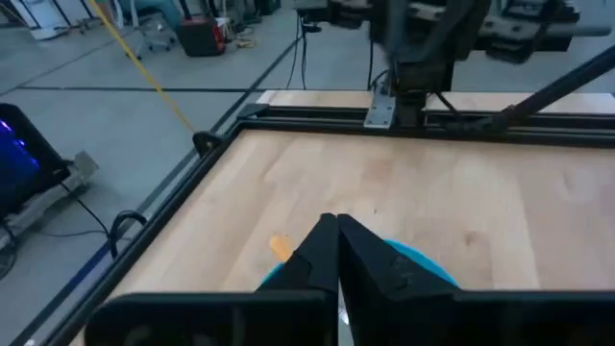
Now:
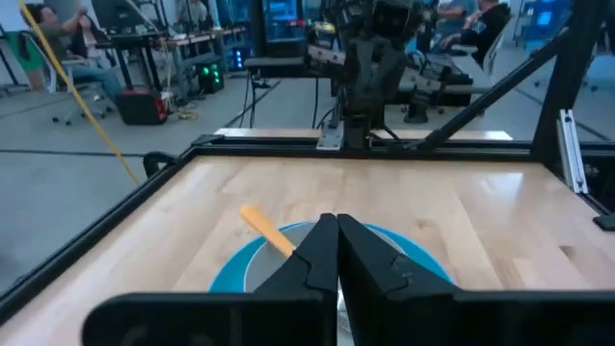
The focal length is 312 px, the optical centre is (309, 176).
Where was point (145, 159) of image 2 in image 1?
[194, 138]
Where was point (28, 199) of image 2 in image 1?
[117, 136]
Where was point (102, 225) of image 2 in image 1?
[158, 220]
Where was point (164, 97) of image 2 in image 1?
[221, 24]
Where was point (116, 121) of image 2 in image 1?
[180, 53]
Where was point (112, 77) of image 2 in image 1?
[171, 5]
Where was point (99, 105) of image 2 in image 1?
[162, 36]
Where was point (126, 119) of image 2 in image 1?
[188, 51]
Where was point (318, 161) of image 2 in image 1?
[366, 141]
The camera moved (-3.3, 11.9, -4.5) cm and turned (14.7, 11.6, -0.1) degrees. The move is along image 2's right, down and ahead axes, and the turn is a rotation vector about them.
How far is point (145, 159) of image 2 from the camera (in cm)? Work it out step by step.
Same point in image 1: (194, 138)
Lens distortion: small
Corrected for the turn = (194, 138) rotated by (-14.7, -11.6, 0.1) degrees = (115, 219)
Shift in y = 219 - 159 = 60 px
Pixels from centre = 219 - 176 = 43 px
Depth = (focal length * move down - pixels from centre * move ahead) / shift = (312 * 11.9 - 43 * (-4.5)) / 60 = (3712.8 - (-193.5)) / 60 = 3906.3 / 60 = 65.1 cm
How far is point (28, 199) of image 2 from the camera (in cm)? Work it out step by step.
Same point in image 1: (117, 136)
Lens distortion: small
Corrected for the turn = (117, 136) rotated by (-14.7, -11.6, 0.1) degrees = (16, 216)
Shift in y = 216 - 199 = 17 px
Pixels from centre = 216 - 176 = 40 px
Depth = (focal length * move down - pixels from centre * move ahead) / shift = (312 * 11.9 - 40 * (-4.5)) / 17 = (3712.8 - (-180)) / 17 = 3892.8 / 17 = 229.0 cm
